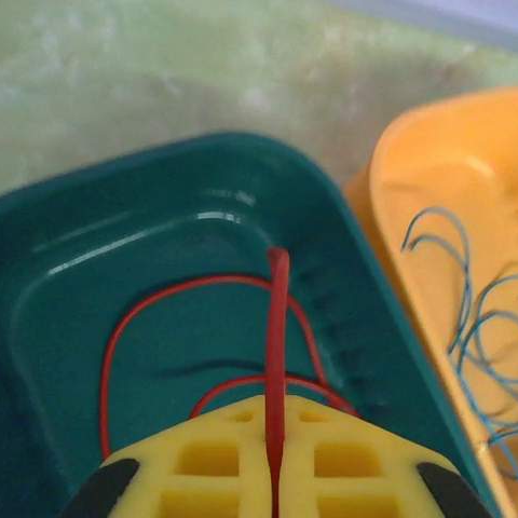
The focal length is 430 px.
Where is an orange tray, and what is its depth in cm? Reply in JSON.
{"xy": [487, 140], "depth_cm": 27.4}
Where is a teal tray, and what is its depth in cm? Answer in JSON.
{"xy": [23, 232], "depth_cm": 15.2}
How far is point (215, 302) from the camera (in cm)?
22.0
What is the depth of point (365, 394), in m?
0.22
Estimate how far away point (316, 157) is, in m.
0.26
